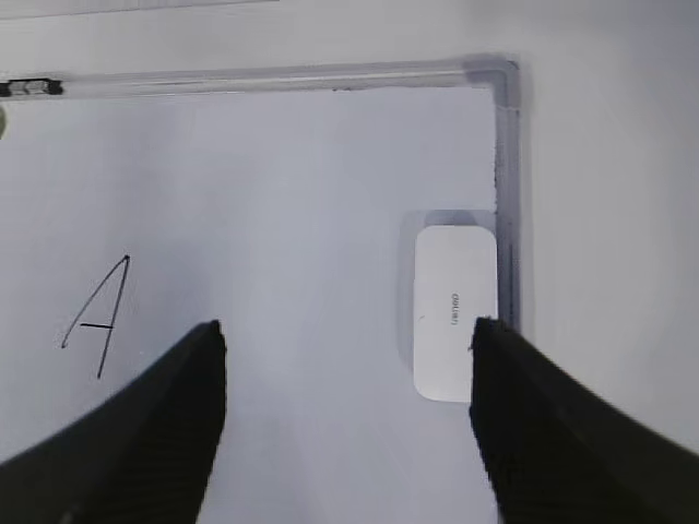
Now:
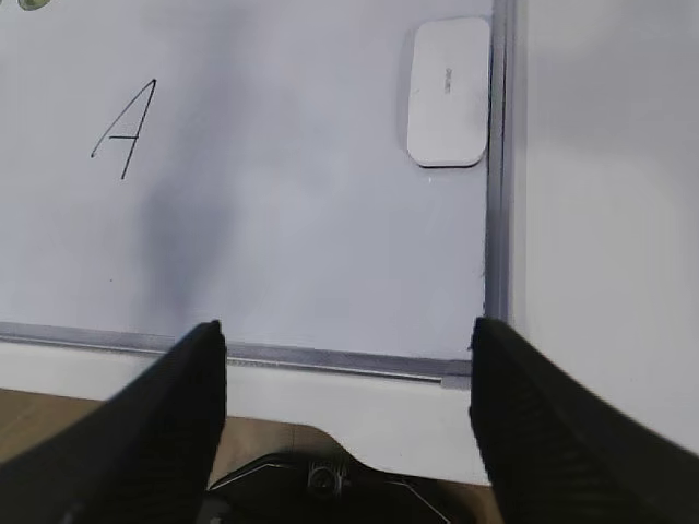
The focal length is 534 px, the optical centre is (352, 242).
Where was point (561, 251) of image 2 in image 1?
hidden
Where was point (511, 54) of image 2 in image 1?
[517, 258]
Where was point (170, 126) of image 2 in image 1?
[149, 316]
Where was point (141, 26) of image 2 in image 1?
[108, 188]
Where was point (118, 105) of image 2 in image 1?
[88, 285]
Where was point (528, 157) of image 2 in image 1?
hidden
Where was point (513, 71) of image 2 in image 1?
[519, 277]
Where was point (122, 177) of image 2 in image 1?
[99, 375]
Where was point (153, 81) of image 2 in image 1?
[126, 258]
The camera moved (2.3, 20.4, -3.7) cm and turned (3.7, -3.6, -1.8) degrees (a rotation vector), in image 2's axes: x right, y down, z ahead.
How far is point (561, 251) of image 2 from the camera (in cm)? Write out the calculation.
In image 1: hidden, so can't triangulate
Depth by eye ≈ 40.3 cm
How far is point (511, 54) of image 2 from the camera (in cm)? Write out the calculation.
In image 1: (517, 258)
Lens distortion: small
With the camera's turn undone = (517, 258) rotated by (-3.7, 3.6, 1.8) degrees = (554, 299)
Parallax in y = 299 - 54 = 245 px
Pixels from centre = 299 - 242 = 57 px
Depth = (focal length · move down - pixels from centre · move ahead) / parallax = (534 · 20.4 - 57 · (-3.7)) / 245 = (10893.6 - (-210.9)) / 245 = 11104.5 / 245 = 45.3 cm
